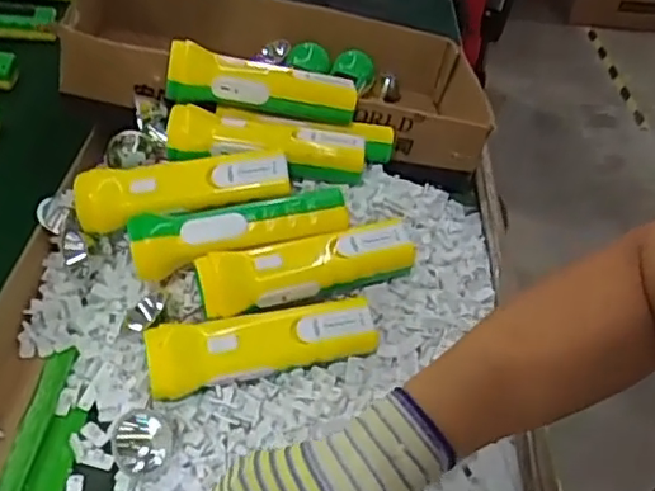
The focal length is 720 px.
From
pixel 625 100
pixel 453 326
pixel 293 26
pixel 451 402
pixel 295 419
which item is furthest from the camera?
pixel 625 100

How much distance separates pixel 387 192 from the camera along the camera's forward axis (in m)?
0.615

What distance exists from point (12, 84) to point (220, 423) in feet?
1.827

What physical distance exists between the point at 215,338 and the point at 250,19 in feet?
1.627

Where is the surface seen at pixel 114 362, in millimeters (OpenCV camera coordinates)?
(-154, 85, 529)

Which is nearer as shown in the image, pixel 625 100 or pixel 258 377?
pixel 258 377

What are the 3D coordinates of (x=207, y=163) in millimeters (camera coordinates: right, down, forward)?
(-95, -65, 571)

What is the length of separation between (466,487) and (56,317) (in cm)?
33.2

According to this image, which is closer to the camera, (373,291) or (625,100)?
(373,291)

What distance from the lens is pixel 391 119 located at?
2.281 ft

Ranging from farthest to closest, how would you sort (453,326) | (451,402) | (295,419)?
(453,326), (295,419), (451,402)

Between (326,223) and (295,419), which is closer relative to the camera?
(295,419)

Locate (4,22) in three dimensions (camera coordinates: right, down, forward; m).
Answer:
(-0.412, -0.286, 0.930)

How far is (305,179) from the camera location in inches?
24.10

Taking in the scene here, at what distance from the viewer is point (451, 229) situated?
25.18 inches

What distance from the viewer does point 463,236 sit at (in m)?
0.650

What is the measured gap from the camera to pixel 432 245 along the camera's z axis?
59.5 cm

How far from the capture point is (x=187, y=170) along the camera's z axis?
567 mm

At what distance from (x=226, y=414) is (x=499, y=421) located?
19.3 centimetres

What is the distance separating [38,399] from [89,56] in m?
0.309

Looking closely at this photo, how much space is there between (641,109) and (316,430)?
239.4cm

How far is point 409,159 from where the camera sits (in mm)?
729

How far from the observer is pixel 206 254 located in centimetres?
54.0
